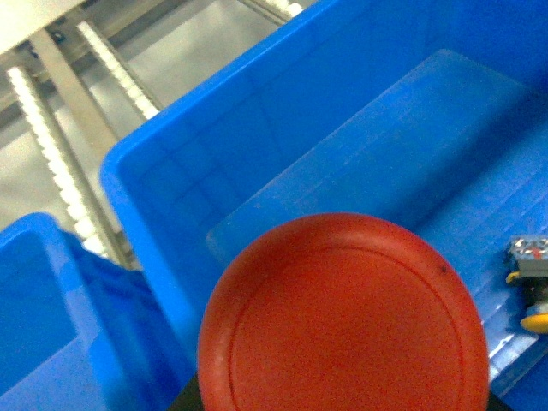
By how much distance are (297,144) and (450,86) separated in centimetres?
20.0

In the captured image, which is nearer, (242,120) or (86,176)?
(242,120)

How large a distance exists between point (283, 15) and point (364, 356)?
65.9 cm

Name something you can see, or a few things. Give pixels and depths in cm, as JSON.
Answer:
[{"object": "red button", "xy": [343, 319], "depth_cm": 7.1}]

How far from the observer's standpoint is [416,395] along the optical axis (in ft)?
0.20

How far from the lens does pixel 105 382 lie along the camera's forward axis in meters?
0.18

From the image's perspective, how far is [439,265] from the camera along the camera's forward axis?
0.07 metres

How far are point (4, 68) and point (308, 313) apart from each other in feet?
2.92

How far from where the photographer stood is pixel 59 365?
35.7cm

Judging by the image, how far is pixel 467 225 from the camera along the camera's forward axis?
1.112 feet

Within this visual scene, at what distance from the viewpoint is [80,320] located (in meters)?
0.20

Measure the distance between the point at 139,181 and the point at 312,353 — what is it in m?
0.25

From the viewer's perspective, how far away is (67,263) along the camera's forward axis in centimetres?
22.4

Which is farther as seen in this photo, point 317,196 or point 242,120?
point 317,196

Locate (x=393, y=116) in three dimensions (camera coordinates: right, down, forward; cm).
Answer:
(13.1, -11.5, 40.8)

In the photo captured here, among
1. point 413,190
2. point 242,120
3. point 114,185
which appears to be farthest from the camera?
point 413,190

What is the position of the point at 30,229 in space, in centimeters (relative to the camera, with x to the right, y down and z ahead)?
(-17.9, 1.1, 24.3)

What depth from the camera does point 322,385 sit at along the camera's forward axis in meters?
0.07
